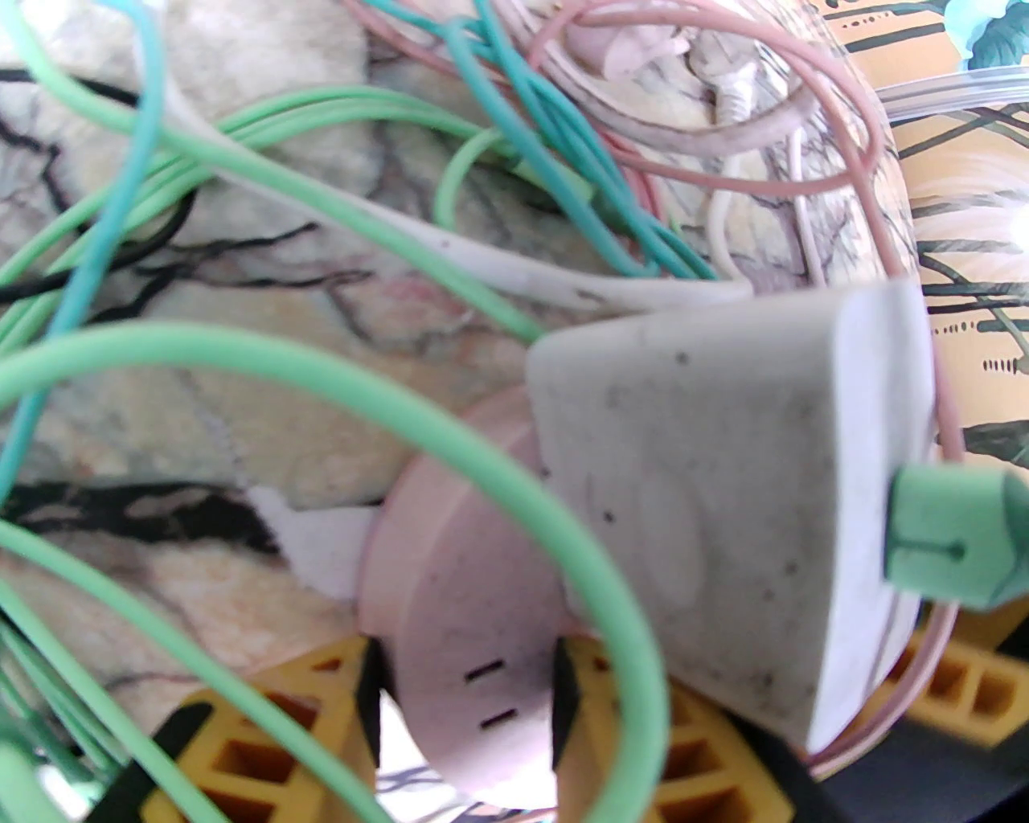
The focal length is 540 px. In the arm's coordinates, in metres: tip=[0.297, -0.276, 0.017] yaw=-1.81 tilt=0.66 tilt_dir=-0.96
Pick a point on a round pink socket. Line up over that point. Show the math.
Round pink socket: at (462, 598)
Spot straight below the gripper: (441, 643)
Error right in the picture ≈ 0.001 m
Error up in the picture ≈ 0.012 m
Picture right, in the arm's axes = (cos(yaw), sin(yaw)) = (cos(-1.81), sin(-1.81)) = (-0.237, -0.972)
Picture up, in the arm's axes = (-sin(yaw), cos(yaw)) = (0.972, -0.237)
Move = error right · picture right + error up · picture up = 0.001 · (-0.237, -0.972) + 0.012 · (0.972, -0.237) = (0.011, -0.004) m
Goal = tip + move = (0.297, -0.276) + (0.011, -0.004) = (0.308, -0.280) m
Length of the move = √(0.011² + (-0.004)²) = 0.012 m
Lined up before moving (within 0.02 m)? 0.012 < 0.02, so yes
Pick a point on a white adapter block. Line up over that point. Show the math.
White adapter block: at (730, 447)
Spot straight below the gripper: (441, 643)
Error right in the picture ≈ 0.007 m
Error up in the picture ≈ 0.041 m
Picture right, in the arm's axes = (cos(yaw), sin(yaw)) = (cos(-1.81), sin(-1.81)) = (-0.237, -0.972)
Picture up, in the arm's axes = (-sin(yaw), cos(yaw)) = (0.972, -0.237)
Move = error right · picture right + error up · picture up = 0.007 · (-0.237, -0.972) + 0.041 · (0.972, -0.237) = (0.038, -0.017) m
Goal = tip + move = (0.297, -0.276) + (0.038, -0.017) = (0.335, -0.293) m
Length of the move = √(0.038² + (-0.017)²) = 0.042 m
Lined up before moving (within 0.02 m)? 0.042 ≥ 0.02, so no
